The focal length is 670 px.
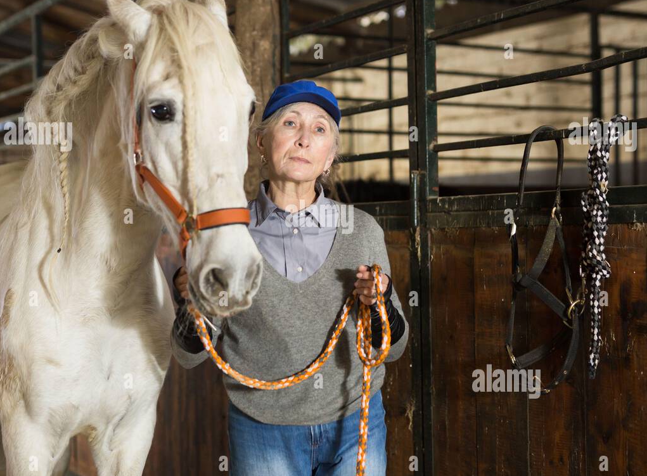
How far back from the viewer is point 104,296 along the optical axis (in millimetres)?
1602

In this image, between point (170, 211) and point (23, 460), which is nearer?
point (170, 211)

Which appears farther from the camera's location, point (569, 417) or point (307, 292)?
point (569, 417)

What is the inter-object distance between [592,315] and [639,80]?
208 inches

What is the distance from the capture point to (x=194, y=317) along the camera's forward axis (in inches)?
52.9

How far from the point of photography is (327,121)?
1.51 metres

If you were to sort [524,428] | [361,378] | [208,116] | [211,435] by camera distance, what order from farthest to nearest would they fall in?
[211,435], [524,428], [361,378], [208,116]

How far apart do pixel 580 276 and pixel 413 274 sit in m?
0.65

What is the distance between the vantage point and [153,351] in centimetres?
174

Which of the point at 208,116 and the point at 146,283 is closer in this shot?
the point at 208,116

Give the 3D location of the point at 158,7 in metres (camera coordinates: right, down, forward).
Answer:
(-0.35, -0.49, 1.42)

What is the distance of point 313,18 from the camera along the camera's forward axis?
21.5 ft

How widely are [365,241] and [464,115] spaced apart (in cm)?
592

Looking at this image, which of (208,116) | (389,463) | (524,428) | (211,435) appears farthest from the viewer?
(211,435)

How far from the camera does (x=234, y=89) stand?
1.29 meters

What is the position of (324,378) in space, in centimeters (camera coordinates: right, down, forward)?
(0, 32, 149)

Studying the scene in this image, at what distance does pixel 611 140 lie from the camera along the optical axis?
1544 millimetres

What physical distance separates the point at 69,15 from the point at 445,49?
3.95m

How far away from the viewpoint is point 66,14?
667cm

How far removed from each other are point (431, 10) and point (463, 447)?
1.39m

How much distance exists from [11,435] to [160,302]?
476 millimetres

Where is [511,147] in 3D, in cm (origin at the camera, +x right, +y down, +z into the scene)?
(195, -93, 697)

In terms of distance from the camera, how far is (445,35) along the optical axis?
211cm
